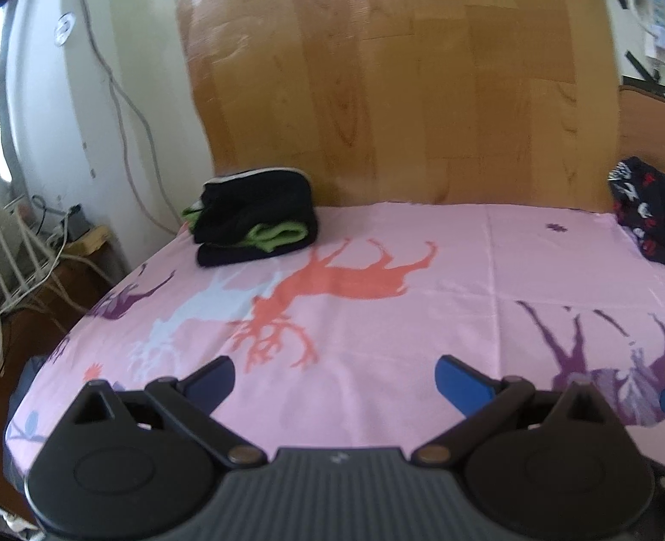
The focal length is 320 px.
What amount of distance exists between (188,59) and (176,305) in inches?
18.26

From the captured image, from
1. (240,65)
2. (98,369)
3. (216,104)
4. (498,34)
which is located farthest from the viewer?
(216,104)

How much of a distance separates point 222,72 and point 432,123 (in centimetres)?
37.8

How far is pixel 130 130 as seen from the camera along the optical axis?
22.08 inches

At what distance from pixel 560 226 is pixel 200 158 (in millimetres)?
661

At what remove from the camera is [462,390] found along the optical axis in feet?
0.360

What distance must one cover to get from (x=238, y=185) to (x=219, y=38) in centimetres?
29.2

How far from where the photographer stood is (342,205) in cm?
57.1

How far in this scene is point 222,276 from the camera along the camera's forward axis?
39.4 cm

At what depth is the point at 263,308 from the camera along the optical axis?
12.55 inches

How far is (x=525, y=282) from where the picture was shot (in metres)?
0.283

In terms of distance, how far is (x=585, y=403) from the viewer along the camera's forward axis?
69 millimetres

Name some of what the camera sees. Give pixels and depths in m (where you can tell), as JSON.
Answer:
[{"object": "pink sheet", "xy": [417, 333], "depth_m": 0.254}, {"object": "wooden headboard", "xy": [396, 97], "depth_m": 0.443}, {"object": "white rack", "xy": [10, 256]}]

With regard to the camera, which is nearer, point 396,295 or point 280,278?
point 396,295

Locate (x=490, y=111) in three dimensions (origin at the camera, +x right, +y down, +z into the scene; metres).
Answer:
(0.244, -0.251, 0.409)

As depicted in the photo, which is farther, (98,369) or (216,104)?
(216,104)

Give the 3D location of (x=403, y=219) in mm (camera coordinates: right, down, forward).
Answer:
(104, -75, 456)

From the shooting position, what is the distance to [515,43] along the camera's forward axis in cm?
33.2
